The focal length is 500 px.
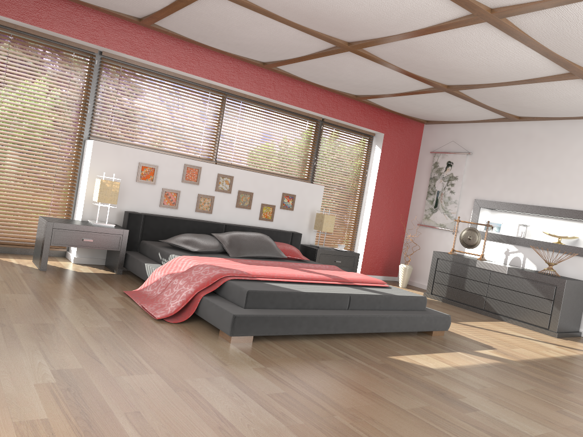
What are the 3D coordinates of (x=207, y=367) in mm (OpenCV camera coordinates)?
(-440, 783, 2647)

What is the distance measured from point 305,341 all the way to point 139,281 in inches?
71.8

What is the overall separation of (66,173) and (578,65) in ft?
15.3

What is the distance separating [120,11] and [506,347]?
14.9 feet

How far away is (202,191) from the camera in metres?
5.55

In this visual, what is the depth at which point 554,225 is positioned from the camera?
6.14 m

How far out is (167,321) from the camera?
3386 mm

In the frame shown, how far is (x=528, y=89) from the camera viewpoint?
189 inches

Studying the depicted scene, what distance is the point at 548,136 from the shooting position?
6.08 m

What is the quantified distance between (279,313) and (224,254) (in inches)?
69.8

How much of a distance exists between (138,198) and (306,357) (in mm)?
2833

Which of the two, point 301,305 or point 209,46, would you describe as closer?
point 301,305

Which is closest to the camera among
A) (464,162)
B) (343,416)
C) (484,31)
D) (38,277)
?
(343,416)

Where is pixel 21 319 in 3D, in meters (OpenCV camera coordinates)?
(-1.56, 0.59, 2.93)

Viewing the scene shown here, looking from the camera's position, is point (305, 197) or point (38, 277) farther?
point (305, 197)

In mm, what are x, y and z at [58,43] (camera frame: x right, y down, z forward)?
(-2224, -1674, 4829)

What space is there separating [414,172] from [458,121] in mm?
1114

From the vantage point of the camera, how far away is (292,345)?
3329mm

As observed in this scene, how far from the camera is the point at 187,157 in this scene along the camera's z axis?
568 cm

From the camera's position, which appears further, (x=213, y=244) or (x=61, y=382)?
(x=213, y=244)

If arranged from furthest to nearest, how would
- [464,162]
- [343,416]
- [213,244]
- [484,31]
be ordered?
[464,162]
[213,244]
[484,31]
[343,416]

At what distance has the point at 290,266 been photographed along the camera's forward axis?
4698mm

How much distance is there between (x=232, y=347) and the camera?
307 cm
